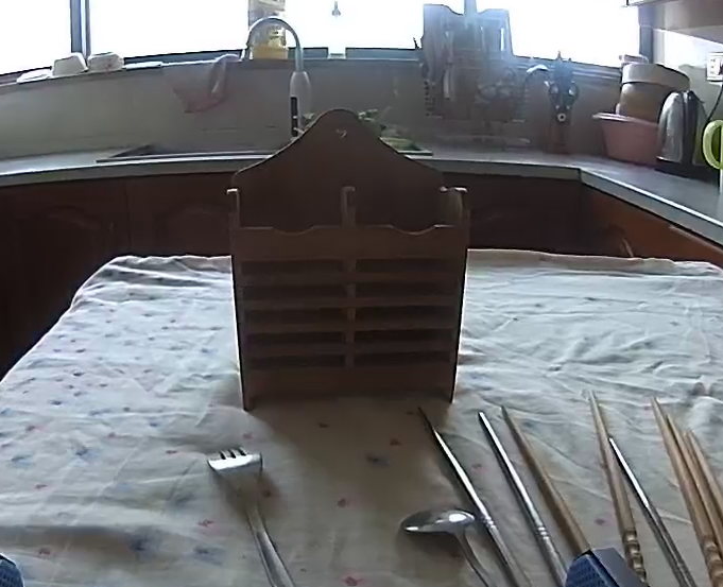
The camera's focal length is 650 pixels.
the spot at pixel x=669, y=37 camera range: 197.6 centimeters
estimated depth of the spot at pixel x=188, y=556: 26.7 centimeters
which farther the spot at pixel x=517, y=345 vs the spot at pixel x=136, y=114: the spot at pixel x=136, y=114
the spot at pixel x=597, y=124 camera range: 186.2 centimeters
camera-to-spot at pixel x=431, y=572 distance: 26.7 centimeters
